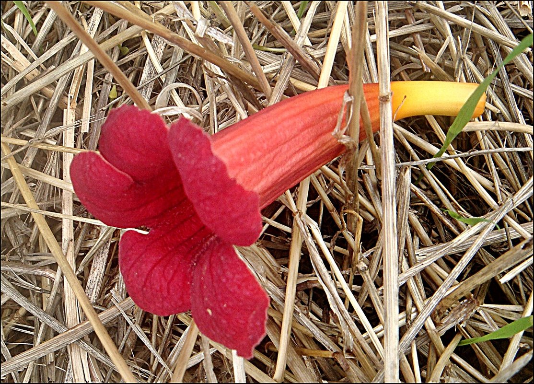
**Question:** Find the distance between the yellow curved object and the camera. Report lengths in millimeters.
**Answer:** 151

**Question:** Between the green grass blade at column 467, row 219 and the red petal at column 214, row 187, which is at greater depth?
**Answer:** green grass blade

**Question:** What's the camera depth reading for the spot at pixel column 97, row 162? Report lengths in millimeters.
**Answer:** 124

**Question:** Tell me the distance from the viewpoint to the spot at pixel column 119, row 55. Report lengths in millimeters.
**Answer:** 177

**Question:** Distance from the red petal at column 214, row 187 to the green grass blade at column 467, row 219? Report lengths in millimeters.
**Answer:** 58

**Question:** How far into the scene is the spot at pixel column 501, row 17, counting from the camera? Report lengths in millimeters.
**Answer:** 168

**Question:** Tell me the distance from the viewpoint to the spot at pixel column 10, row 306. Report lengths in millimeters.
**Answer:** 160

